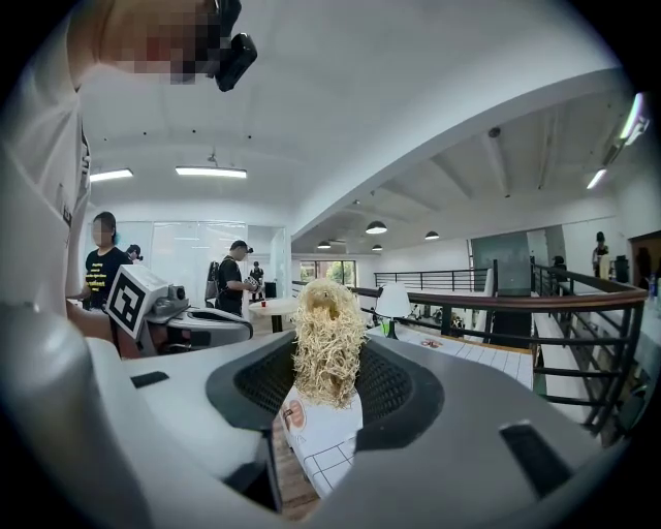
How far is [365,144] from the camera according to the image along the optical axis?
1.510 metres

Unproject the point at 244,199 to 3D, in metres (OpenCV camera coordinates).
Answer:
(-1.869, -1.327, 3.109)

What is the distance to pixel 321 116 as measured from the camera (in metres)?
1.984

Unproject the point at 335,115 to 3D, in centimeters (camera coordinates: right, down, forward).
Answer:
(11.2, -227.9, 193.8)

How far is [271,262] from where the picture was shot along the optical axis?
12.603 ft

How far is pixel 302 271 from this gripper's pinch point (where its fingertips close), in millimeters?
5998

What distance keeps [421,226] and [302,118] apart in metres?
5.498

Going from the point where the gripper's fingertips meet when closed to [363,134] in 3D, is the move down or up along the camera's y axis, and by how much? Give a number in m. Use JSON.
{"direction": "up", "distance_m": 1.521}

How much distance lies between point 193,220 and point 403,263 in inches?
286.07

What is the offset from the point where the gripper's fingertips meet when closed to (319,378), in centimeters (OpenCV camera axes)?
(0.2, 1.7, -2.8)

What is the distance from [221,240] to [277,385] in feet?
12.171

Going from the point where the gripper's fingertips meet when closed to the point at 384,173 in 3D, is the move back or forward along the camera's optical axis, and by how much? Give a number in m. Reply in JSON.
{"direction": "forward", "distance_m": 1.271}

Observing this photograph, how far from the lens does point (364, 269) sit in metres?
7.091

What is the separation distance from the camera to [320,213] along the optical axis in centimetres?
246.4

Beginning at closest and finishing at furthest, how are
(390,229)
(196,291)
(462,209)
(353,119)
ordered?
(353,119) < (196,291) < (462,209) < (390,229)

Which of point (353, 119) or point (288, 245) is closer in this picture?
point (353, 119)

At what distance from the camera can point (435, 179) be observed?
3394mm

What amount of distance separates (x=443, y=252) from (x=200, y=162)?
25.272ft

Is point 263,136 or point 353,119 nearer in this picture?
point 353,119

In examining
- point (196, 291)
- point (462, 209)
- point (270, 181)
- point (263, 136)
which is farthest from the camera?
point (462, 209)

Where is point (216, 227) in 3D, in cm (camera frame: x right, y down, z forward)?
(-240.0, -67.9, 289.8)

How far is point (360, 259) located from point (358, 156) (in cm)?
564.3

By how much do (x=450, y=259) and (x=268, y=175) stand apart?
6.404 m

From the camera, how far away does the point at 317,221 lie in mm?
2807

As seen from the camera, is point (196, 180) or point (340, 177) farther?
point (196, 180)

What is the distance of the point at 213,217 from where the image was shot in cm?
281.3

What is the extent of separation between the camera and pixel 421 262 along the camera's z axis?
5.728 metres
